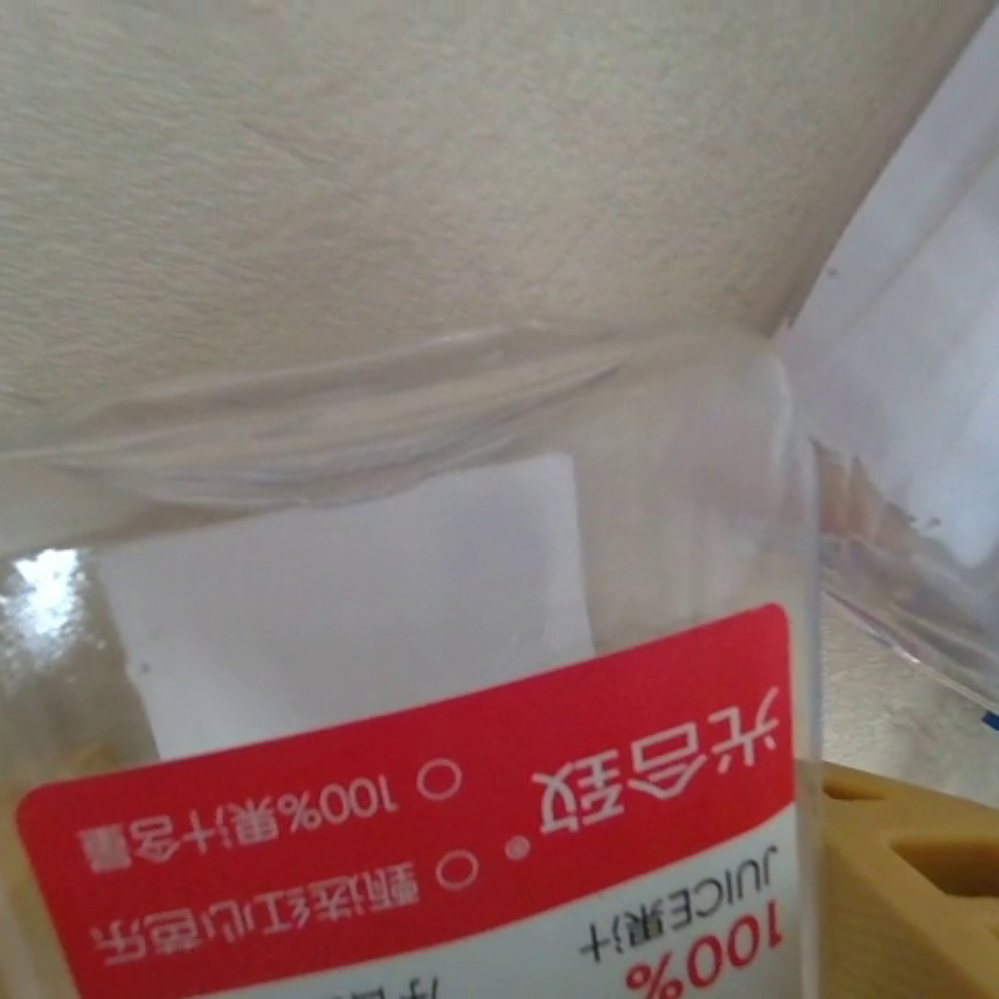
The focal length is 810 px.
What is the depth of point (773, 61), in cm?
9.5
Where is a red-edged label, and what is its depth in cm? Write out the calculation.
Pixel: (436, 823)
Edge pixels: (51, 912), (790, 729)
Span in the image = √((790 - 51)² + (912 - 729)²) = 761 px
Physical span ≈ 5.4 cm
Depth = focal length · physical span / span in the image = 810 · 5.4 / 761 = 5.7 cm
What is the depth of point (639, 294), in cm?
9.8
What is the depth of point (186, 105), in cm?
8.2
